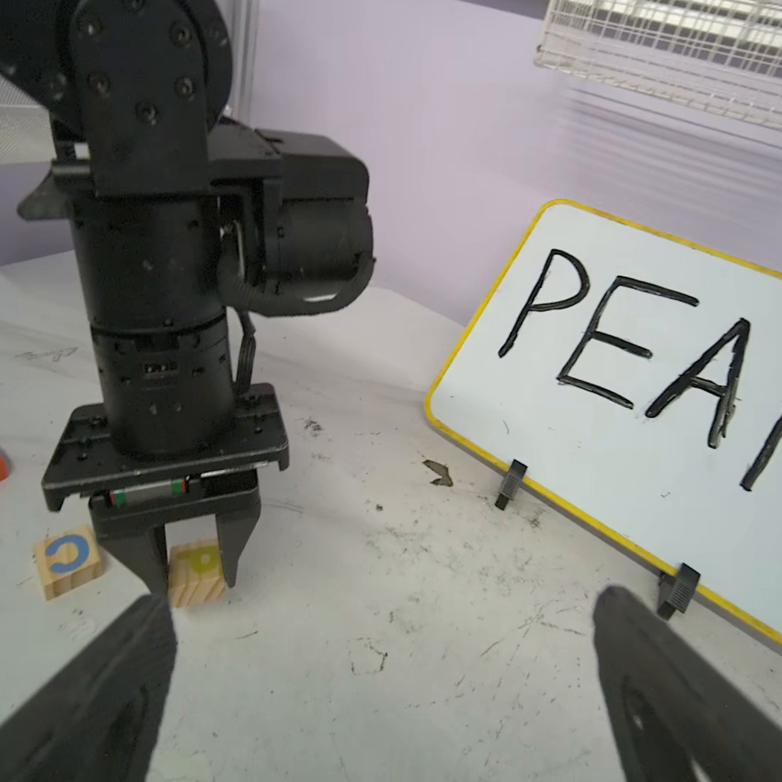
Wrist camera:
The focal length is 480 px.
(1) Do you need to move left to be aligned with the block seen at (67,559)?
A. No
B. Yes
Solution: B
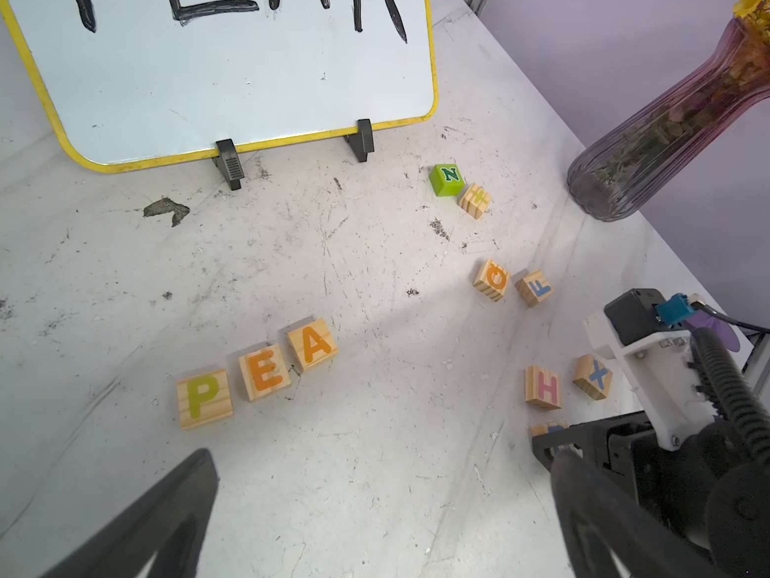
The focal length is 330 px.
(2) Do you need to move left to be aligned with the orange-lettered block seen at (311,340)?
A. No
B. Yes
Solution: B
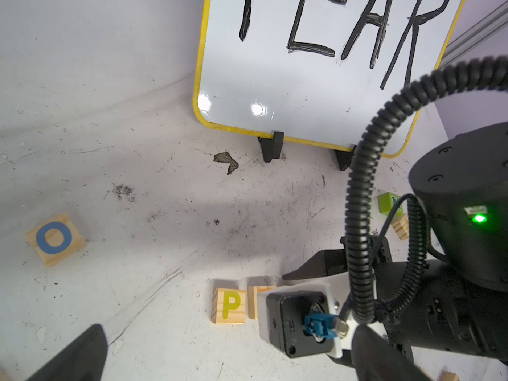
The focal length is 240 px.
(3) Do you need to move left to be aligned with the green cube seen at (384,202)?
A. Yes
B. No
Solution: B
